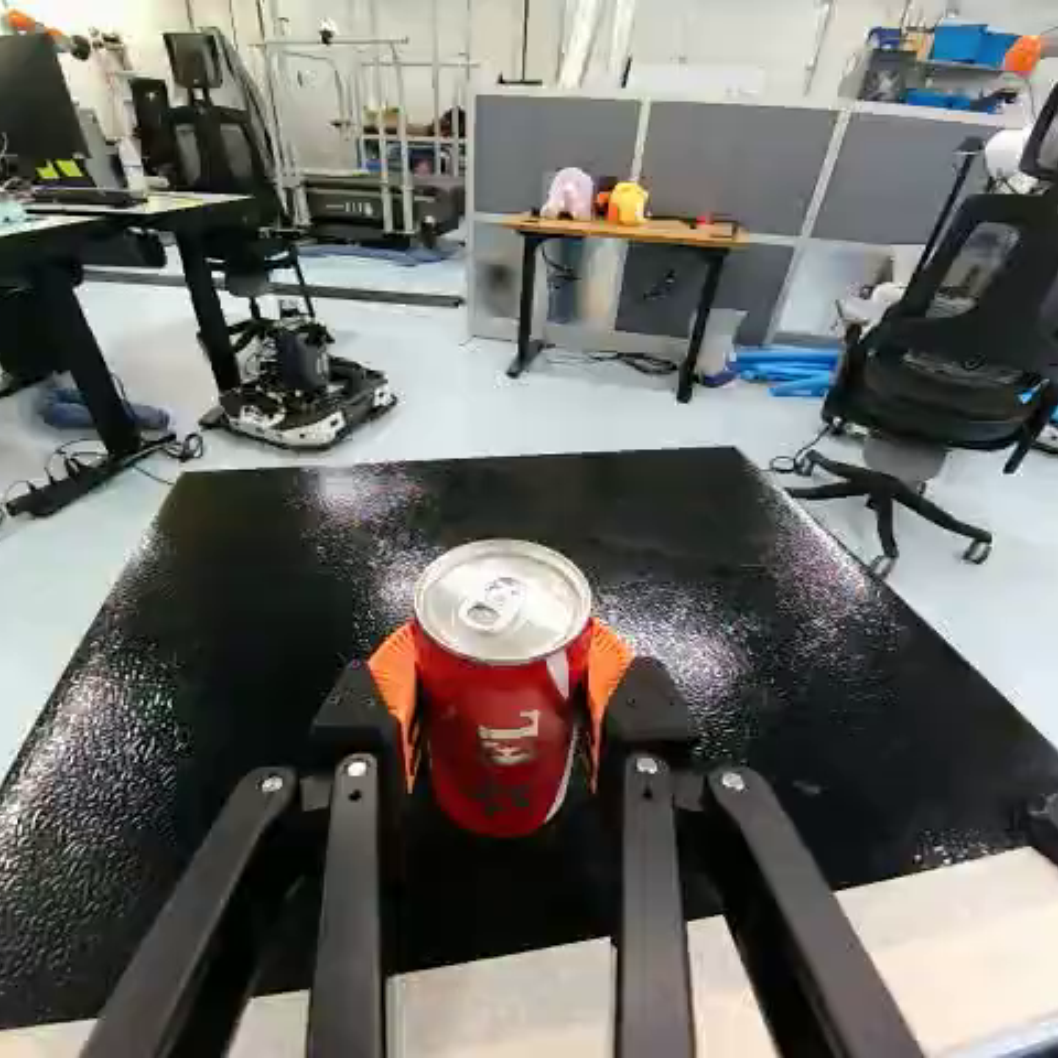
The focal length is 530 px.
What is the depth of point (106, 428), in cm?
177.6
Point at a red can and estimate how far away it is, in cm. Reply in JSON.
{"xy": [503, 607], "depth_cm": 16.2}
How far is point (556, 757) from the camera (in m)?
0.181
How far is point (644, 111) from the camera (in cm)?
237.5
